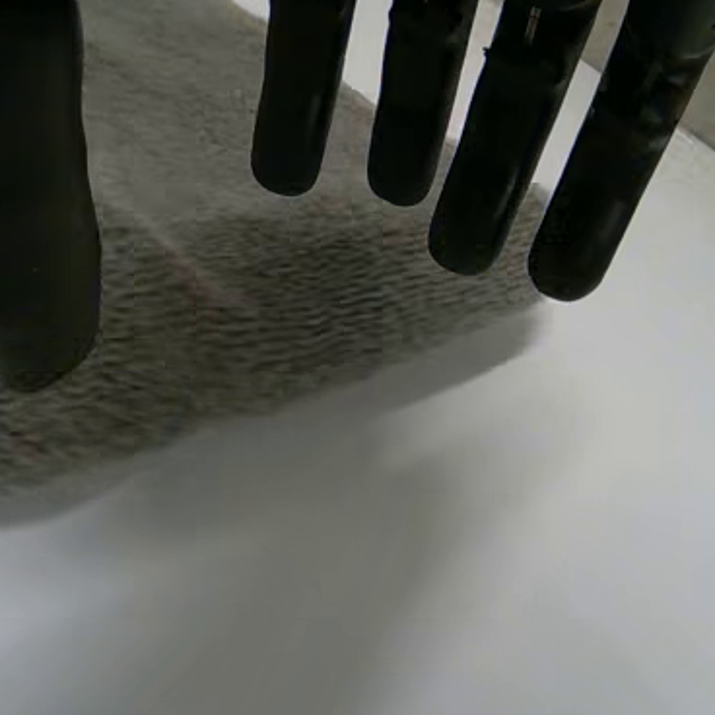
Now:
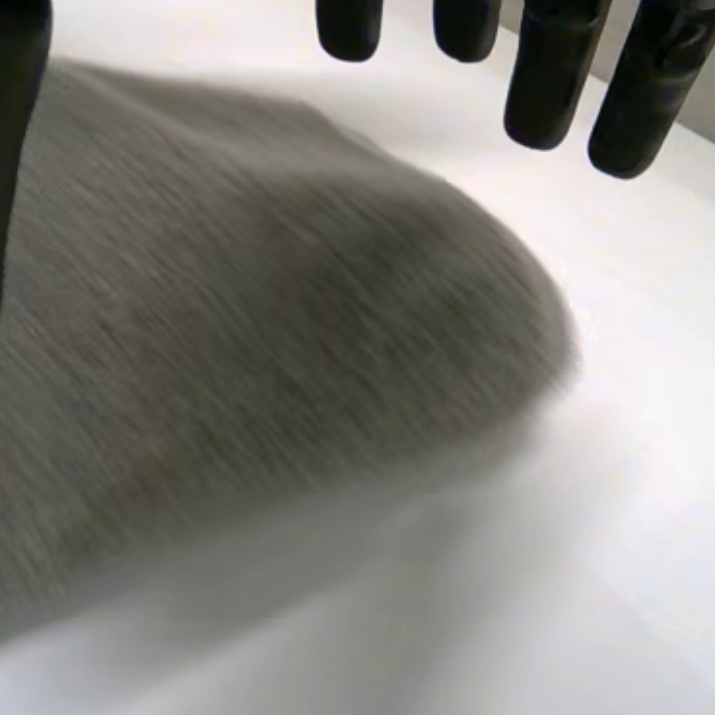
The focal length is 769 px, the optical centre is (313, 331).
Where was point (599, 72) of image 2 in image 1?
out of view
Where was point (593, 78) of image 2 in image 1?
[490, 1]
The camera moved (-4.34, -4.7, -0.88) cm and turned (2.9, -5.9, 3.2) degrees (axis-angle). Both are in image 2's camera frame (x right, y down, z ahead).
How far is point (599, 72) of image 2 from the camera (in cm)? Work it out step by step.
Match in image 1: out of view, so can't triangulate
Estimated depth: about 74.1 cm
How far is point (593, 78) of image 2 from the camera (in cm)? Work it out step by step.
Match in image 1: (490, 1)
Lens distortion: small
Without the rotation = (490, 1) rotated by (-2.9, 5.9, -3.2) degrees = (553, 26)
Shift in y = 26 - 78 = -52 px
Pixels from centre = 26 - 331 = -305 px
Depth = (focal length * move down - pixels from centre * move ahead) / shift = (769 * (-4.7) - (-305) * (-0.88)) / (-52) = (-3614.3 - 268.4) / (-52) = -3882.7 / (-52) = 74.7 cm
